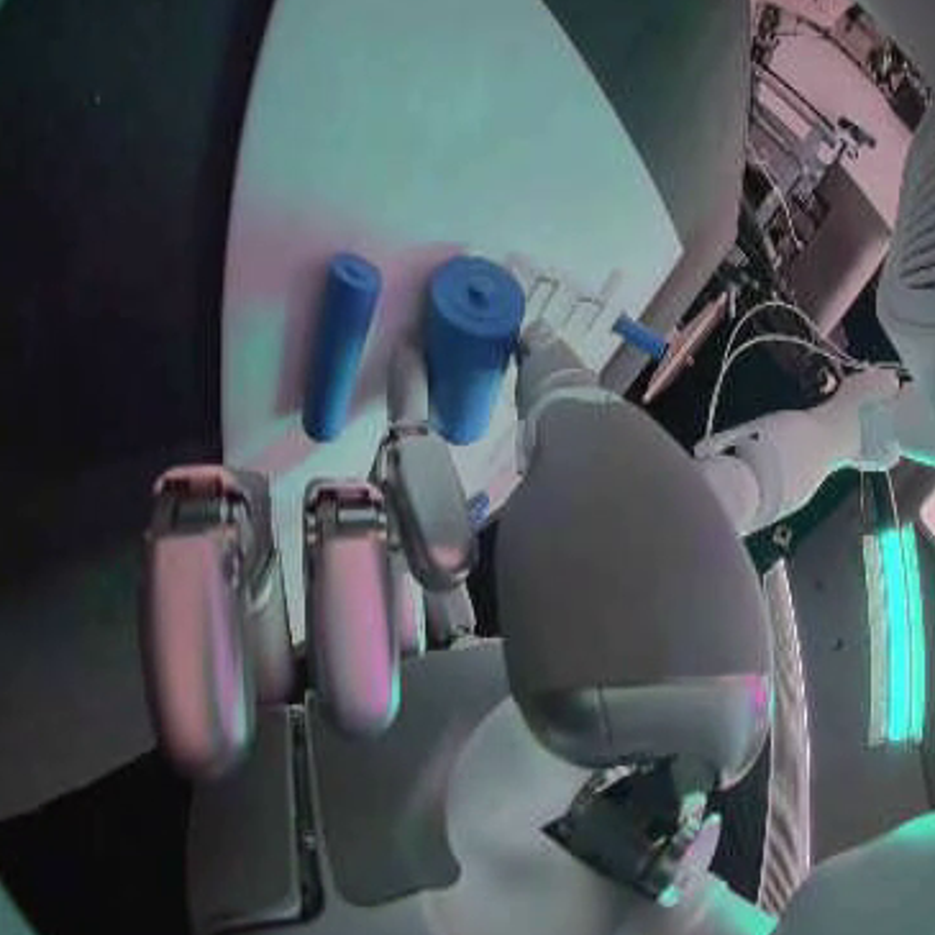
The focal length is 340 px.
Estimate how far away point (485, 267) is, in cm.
11.8
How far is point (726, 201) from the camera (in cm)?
32.1
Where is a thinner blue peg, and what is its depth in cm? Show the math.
Location: (344, 344)
Edge pixels: (314, 438), (359, 257)
Span in the image = sqrt((359 - 314)^2 + (438 - 257)^2) = 187 px
Physical span: about 4.9 cm
Distance from the camera = focal length * physical span / span in the image = 340 * 4.9 / 187 = 8.9 cm
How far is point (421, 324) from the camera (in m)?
0.127
